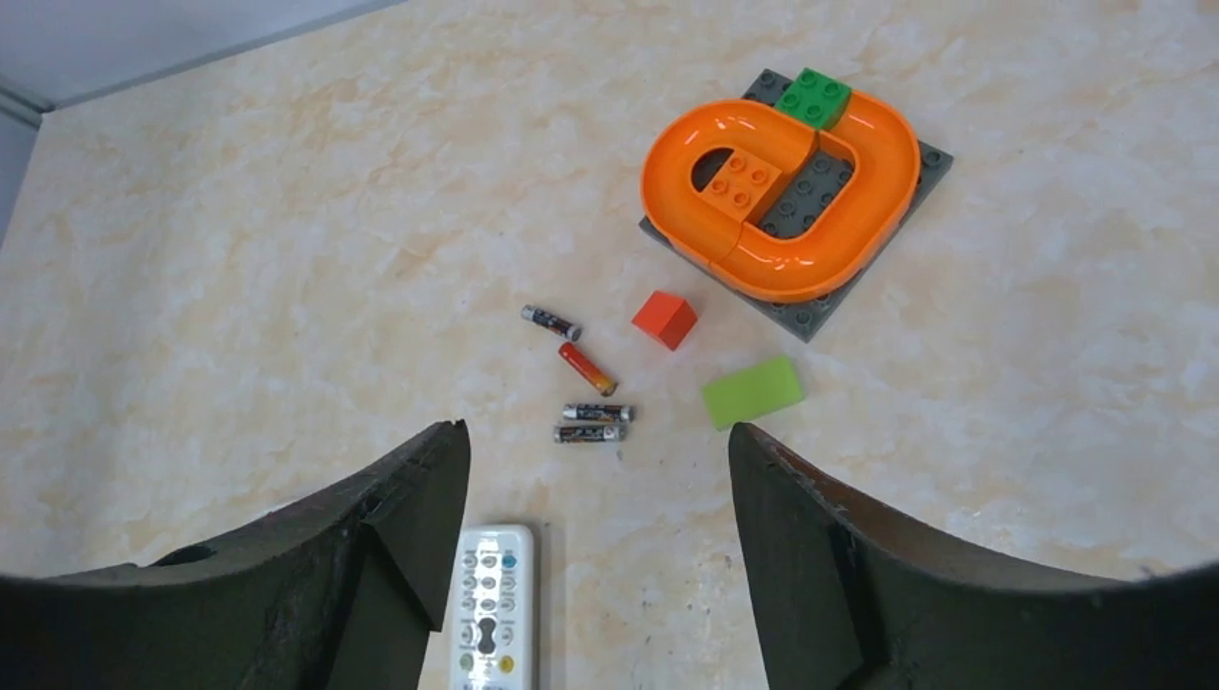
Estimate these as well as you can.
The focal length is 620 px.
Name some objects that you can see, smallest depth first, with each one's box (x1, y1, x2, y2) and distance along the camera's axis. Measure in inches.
1. green block: [702, 355, 804, 430]; 13.1 in
2. orange toy brick: [632, 290, 697, 351]; 13.5 in
3. white remote control: [448, 525, 536, 690]; 13.6 in
4. green block: [775, 68, 851, 129]; 13.8 in
5. orange toy brick: [699, 150, 788, 223]; 13.8 in
6. orange toy track: [641, 91, 920, 303]; 13.9 in
7. gray building block baseplate: [640, 69, 953, 342]; 14.0 in
8. black battery: [553, 424, 625, 444]; 14.4 in
9. red battery: [558, 342, 618, 397]; 14.6 in
10. black battery: [562, 404, 634, 423]; 14.7 in
11. black battery: [520, 305, 582, 342]; 15.6 in

